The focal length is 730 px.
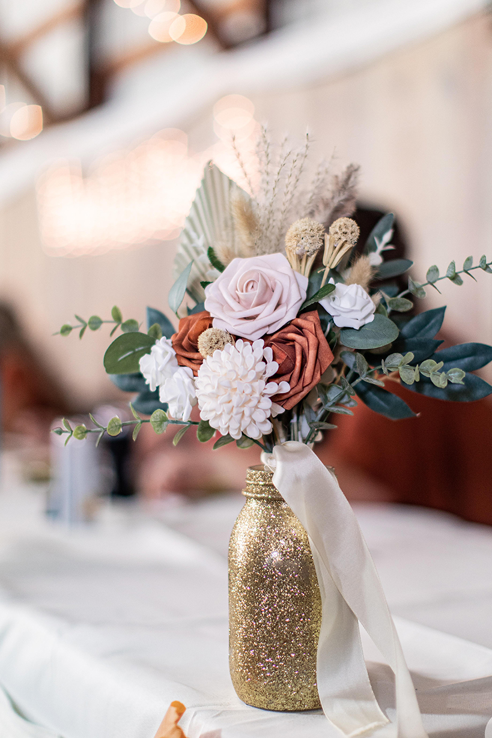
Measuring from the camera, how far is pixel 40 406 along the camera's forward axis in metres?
4.82

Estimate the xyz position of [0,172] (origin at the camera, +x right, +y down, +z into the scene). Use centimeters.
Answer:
(-182, -146, 539)

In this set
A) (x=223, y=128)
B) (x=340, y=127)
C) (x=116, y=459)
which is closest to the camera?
(x=116, y=459)

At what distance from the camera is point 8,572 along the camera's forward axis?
948 mm

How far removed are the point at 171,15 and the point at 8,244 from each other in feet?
8.12

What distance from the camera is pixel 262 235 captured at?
1.97ft

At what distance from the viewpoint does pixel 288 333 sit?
1.78 feet

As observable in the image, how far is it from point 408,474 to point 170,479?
22.5 inches

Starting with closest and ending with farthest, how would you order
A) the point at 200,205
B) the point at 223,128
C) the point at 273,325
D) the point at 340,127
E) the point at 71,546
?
the point at 273,325
the point at 200,205
the point at 71,546
the point at 340,127
the point at 223,128

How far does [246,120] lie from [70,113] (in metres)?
1.78

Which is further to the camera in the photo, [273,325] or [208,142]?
[208,142]

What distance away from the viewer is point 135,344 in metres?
0.62

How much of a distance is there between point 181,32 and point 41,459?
238 cm

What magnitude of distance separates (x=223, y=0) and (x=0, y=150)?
2717 mm

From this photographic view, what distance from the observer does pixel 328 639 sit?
55cm

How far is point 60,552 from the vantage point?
42.0 inches

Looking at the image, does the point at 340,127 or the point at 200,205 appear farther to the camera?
the point at 340,127

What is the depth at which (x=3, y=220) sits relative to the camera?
17.9ft

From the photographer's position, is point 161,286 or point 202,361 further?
point 161,286

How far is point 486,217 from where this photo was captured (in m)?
2.31

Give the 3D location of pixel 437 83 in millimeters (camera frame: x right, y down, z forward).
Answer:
(665, -992, 2499)

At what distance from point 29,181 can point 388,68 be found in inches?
124

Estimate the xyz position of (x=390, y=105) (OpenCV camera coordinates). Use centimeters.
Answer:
(54, -98, 268)
